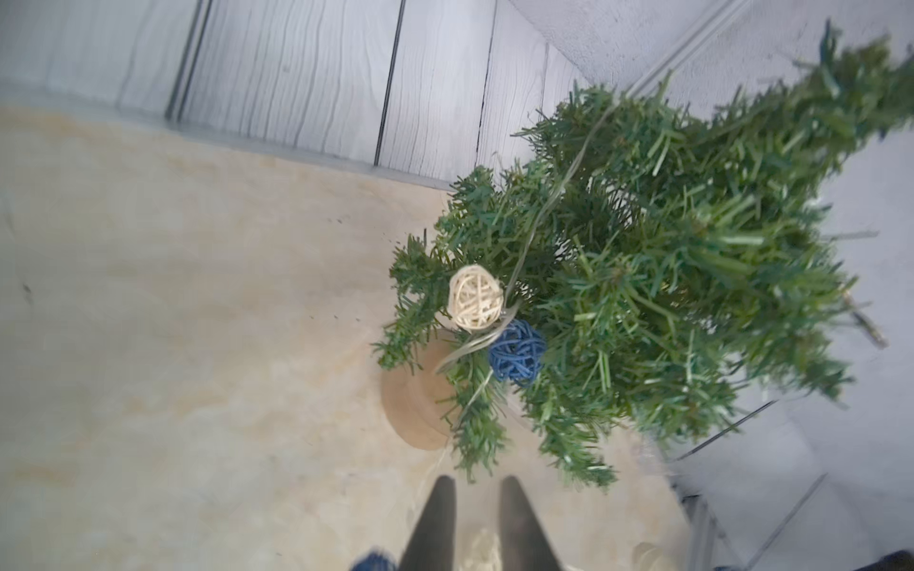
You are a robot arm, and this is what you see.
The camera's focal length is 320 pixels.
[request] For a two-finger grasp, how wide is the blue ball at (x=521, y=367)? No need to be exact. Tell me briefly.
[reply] About 23mm across.
